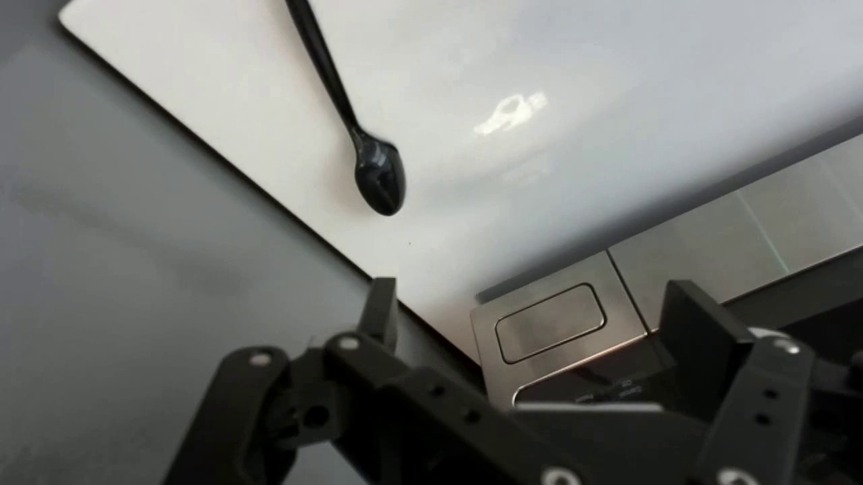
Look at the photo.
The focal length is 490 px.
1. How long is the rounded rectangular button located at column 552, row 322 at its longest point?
0.065 meters
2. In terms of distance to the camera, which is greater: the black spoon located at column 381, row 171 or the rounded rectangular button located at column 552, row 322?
the rounded rectangular button
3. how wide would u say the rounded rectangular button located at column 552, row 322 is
0.031 meters
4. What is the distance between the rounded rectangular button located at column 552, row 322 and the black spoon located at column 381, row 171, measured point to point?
0.138 meters
